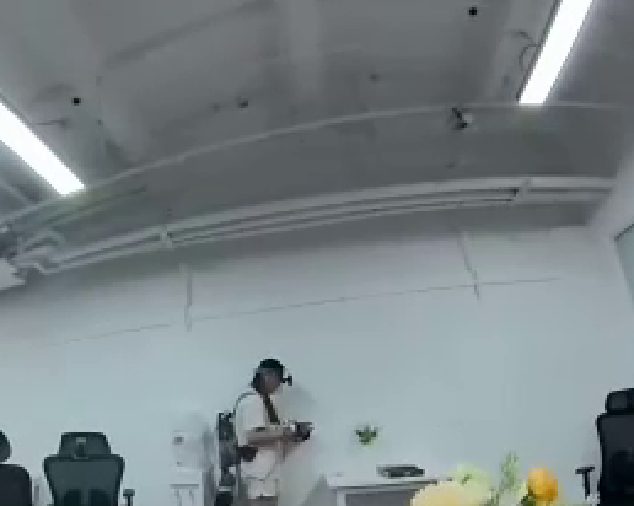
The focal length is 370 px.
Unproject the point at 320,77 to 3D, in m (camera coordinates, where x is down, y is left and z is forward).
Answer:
(-1.438, -0.095, 3.275)

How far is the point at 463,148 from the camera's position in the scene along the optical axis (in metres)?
3.782

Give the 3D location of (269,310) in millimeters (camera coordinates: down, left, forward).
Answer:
(462, 377, 3113)

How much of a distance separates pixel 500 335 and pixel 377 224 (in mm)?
1328

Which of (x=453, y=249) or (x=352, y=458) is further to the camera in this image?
(x=453, y=249)

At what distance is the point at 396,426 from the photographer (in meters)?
2.728

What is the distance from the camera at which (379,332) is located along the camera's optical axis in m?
3.056

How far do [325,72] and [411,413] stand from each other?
2714 millimetres

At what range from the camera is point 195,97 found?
120.02 inches

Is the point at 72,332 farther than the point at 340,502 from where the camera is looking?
Yes

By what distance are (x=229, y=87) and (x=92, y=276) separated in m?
2.140

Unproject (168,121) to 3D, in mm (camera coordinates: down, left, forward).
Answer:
(-1179, 1163, 3125)

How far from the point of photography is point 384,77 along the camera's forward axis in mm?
3411

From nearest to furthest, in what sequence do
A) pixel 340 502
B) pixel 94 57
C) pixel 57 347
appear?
pixel 340 502, pixel 94 57, pixel 57 347

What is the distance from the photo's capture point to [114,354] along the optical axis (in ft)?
9.465

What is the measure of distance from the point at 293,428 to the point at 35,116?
10.296ft

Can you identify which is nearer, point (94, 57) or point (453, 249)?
point (94, 57)

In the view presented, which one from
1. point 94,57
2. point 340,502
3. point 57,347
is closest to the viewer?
point 340,502

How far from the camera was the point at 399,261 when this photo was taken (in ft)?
10.999

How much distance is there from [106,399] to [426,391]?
264.3 cm

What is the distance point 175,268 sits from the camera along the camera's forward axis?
329.2 centimetres

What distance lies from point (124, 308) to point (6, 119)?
1.985m

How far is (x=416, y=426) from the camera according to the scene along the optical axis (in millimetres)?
2734
